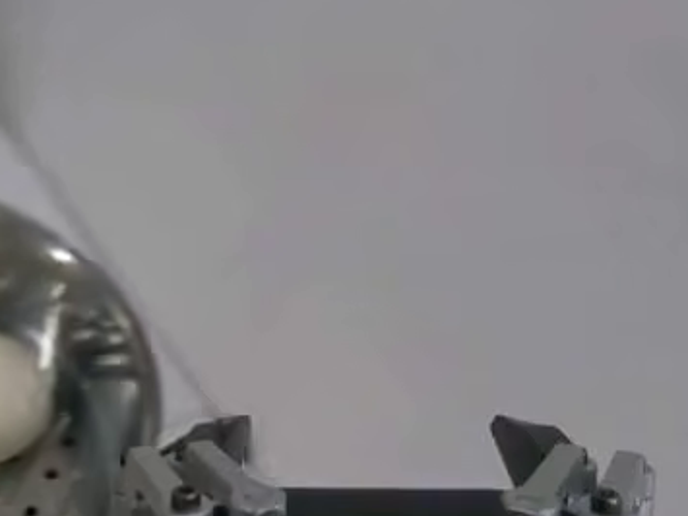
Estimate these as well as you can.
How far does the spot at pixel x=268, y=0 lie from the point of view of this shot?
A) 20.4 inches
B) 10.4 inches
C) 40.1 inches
A
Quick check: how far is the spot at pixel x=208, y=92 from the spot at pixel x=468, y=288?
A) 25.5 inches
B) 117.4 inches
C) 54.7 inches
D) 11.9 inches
D
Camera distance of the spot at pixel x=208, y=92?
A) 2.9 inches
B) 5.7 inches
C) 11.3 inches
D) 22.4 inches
D
